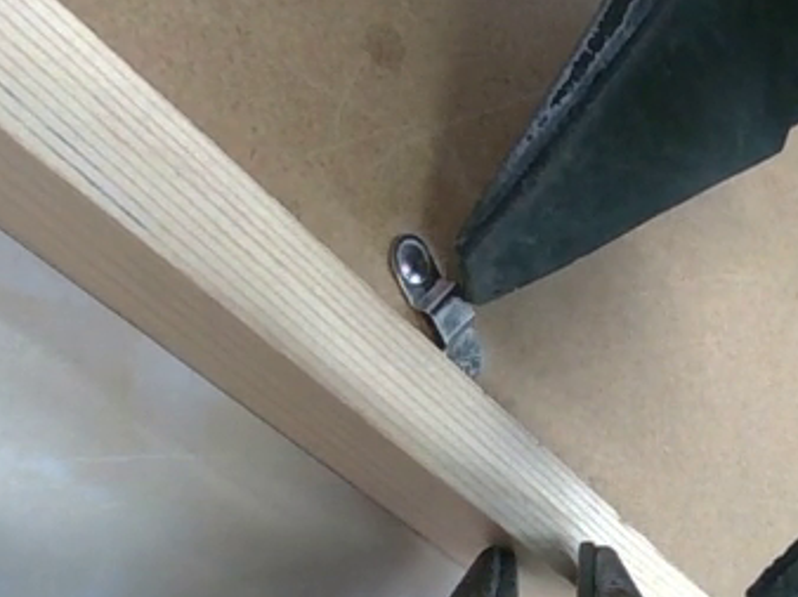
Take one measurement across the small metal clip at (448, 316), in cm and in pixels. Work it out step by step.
Actual size: about 2.1 cm
Endpoints: (395, 243), (481, 361)
Size in the image = sqrt((481 - 395)^2 + (361 - 243)^2) = 146 px
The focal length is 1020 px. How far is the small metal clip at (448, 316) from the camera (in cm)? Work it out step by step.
Depth = focal length * actual size / size in the image = 1020 * 2.1 / 146 = 14.7 cm
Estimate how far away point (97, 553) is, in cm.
11.7
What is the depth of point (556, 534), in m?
0.145
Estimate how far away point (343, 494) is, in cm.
14.3
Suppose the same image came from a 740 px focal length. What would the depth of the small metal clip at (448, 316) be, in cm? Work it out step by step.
Depth = focal length * actual size / size in the image = 740 * 2.1 / 146 = 10.6 cm
